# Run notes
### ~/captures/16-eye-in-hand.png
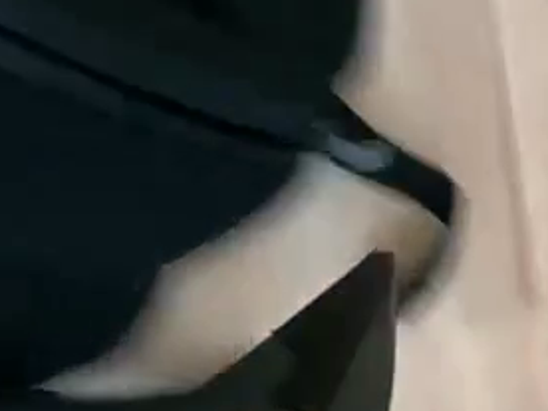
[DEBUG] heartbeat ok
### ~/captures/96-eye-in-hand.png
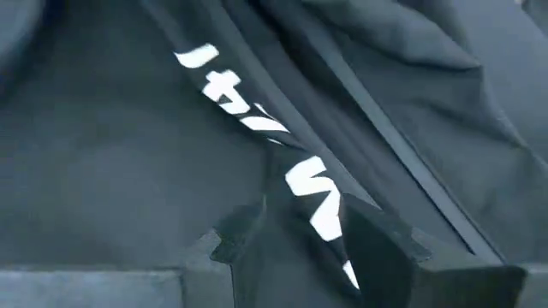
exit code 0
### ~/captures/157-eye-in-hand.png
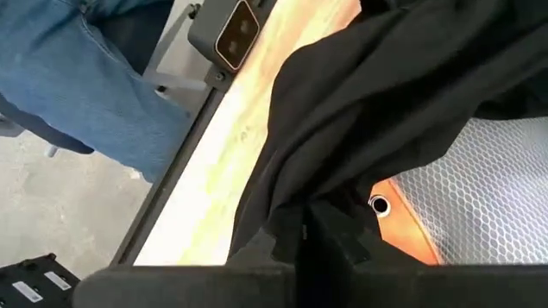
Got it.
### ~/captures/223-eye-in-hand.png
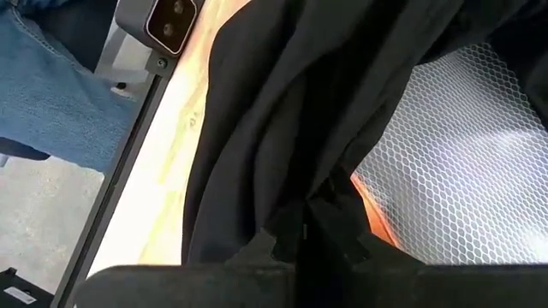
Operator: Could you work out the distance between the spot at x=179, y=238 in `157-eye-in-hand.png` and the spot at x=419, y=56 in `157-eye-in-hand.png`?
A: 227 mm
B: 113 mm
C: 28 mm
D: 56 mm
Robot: A
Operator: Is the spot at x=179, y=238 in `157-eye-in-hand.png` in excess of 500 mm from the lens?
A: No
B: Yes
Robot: A
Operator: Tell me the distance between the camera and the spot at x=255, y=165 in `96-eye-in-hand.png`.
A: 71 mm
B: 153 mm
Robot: B
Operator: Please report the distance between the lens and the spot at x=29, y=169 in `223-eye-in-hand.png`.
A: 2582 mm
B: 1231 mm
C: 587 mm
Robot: B
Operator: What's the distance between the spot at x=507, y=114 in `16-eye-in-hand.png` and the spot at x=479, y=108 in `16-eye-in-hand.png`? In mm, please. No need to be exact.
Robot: 14 mm
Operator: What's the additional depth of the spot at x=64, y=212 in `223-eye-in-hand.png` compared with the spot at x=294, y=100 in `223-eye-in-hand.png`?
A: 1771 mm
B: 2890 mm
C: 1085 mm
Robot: C
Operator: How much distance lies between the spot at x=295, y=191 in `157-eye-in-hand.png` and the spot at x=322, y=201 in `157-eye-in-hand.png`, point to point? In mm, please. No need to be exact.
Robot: 17 mm
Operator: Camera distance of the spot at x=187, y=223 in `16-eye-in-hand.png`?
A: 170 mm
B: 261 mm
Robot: B
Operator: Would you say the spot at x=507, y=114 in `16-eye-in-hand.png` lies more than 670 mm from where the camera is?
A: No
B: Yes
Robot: A
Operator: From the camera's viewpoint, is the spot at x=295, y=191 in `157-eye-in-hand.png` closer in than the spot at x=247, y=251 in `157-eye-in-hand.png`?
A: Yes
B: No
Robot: B
